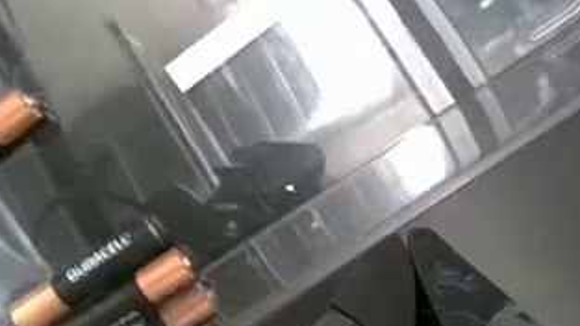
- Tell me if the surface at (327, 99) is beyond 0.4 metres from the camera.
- No
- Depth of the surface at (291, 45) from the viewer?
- 0.189 metres
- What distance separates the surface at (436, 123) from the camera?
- 0.185 metres
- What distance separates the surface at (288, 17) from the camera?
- 0.190 metres
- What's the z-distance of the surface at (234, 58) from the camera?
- 0.188 metres
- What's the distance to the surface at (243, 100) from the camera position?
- 0.187 metres
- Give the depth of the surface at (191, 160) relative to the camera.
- 0.184 metres
